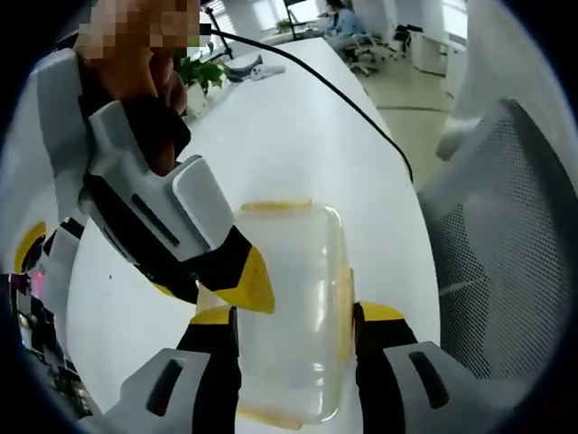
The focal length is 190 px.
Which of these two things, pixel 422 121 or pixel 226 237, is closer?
pixel 226 237

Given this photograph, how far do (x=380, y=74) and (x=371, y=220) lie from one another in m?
3.053

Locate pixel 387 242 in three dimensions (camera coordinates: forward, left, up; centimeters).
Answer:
(19.2, -10.3, -2.8)

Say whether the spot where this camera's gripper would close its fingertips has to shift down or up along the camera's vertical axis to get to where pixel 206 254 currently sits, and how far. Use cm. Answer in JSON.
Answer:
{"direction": "up", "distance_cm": 3.6}

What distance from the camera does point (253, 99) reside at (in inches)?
18.10

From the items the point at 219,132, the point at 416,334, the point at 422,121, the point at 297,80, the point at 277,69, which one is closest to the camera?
the point at 416,334

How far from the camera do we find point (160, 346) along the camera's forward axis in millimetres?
180

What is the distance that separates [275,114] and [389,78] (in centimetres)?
274.5

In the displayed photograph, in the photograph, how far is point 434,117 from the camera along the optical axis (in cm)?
138.6

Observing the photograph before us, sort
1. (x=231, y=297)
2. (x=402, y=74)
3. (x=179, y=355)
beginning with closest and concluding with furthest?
(x=179, y=355), (x=231, y=297), (x=402, y=74)

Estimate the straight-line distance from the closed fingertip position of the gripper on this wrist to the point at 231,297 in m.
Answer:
0.053

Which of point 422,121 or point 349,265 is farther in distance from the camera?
point 422,121

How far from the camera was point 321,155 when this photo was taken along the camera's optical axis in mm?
280

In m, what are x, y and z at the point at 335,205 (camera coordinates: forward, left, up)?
(0.231, -0.051, 0.014)

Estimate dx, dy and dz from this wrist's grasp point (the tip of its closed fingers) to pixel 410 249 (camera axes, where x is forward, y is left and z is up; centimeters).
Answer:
(5.7, -13.1, 1.6)

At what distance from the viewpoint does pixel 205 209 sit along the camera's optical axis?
0.198ft

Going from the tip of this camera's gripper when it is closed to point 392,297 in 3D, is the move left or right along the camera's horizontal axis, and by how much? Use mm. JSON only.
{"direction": "right", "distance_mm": 102}

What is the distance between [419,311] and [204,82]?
0.731 meters

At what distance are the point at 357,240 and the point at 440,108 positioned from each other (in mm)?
2416

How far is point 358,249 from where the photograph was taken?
0.198m

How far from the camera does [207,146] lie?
0.386m

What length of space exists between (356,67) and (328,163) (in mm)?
2784

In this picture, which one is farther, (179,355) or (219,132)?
(219,132)

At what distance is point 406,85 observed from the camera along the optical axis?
178.4cm

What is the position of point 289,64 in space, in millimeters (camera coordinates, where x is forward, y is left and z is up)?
(604, 18, 626)

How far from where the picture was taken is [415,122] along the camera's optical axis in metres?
1.398

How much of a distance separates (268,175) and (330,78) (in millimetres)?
402
